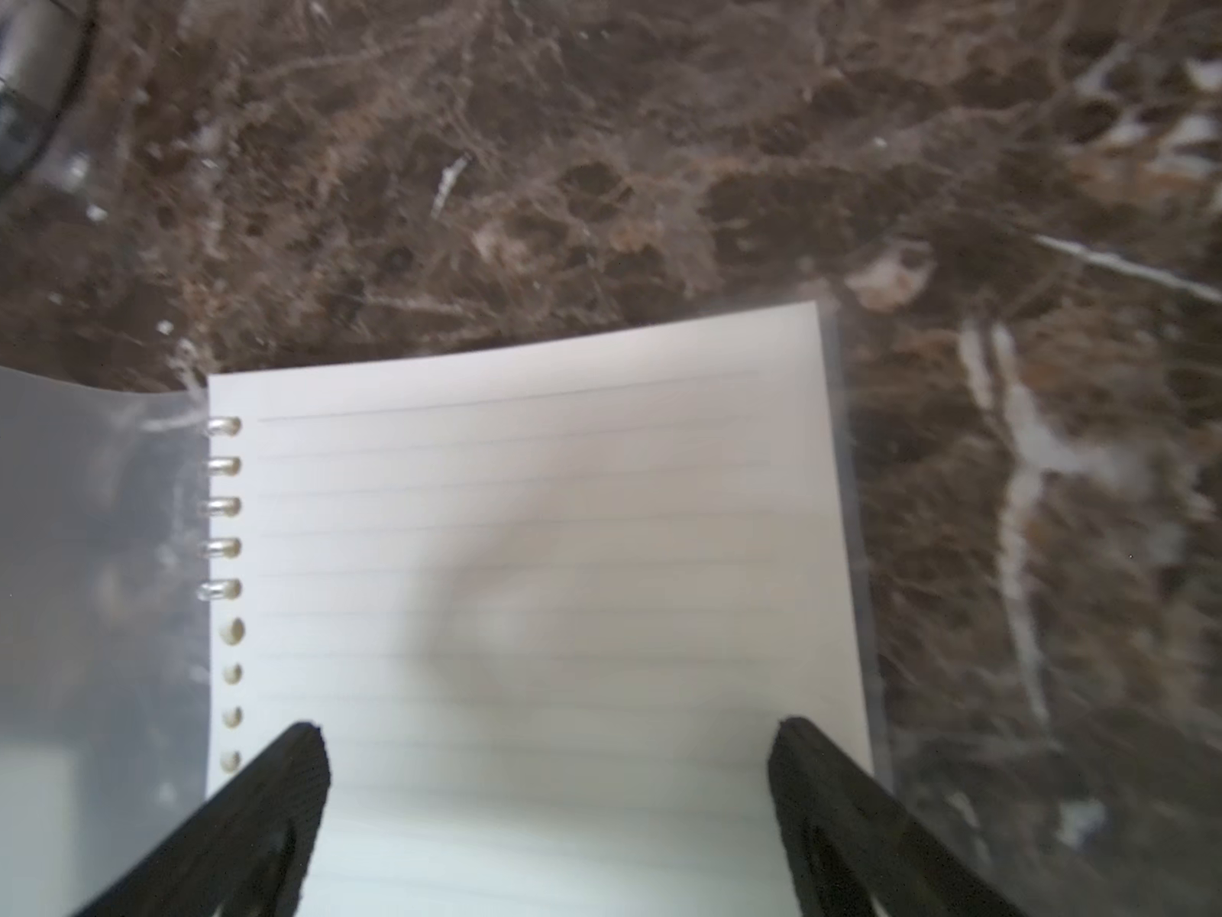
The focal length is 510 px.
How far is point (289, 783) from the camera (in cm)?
8.3
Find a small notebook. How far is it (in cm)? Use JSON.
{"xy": [532, 578], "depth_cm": 11.9}
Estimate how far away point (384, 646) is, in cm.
12.6
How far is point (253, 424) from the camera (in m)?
0.147
